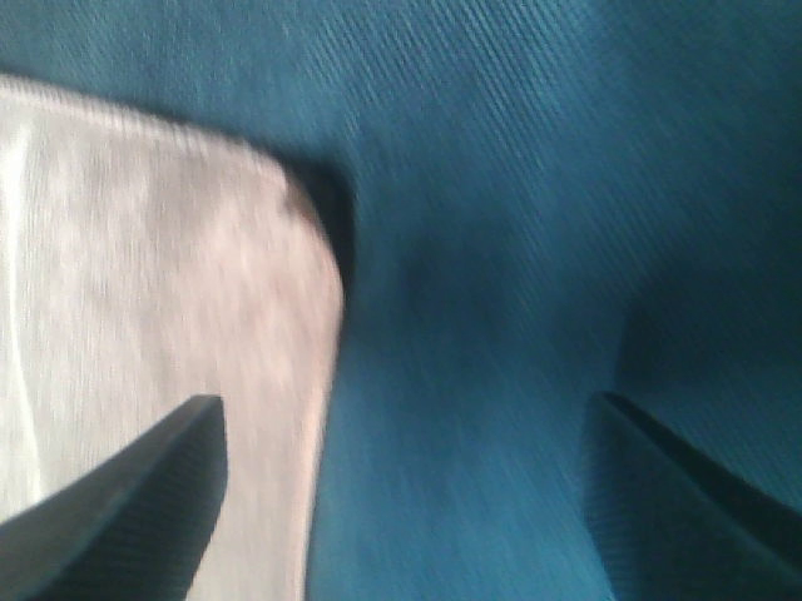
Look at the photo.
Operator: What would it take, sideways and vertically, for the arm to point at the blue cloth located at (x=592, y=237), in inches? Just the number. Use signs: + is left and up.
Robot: -1.6, 1.3
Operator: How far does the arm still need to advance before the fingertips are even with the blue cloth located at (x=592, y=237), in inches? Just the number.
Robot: 1.0
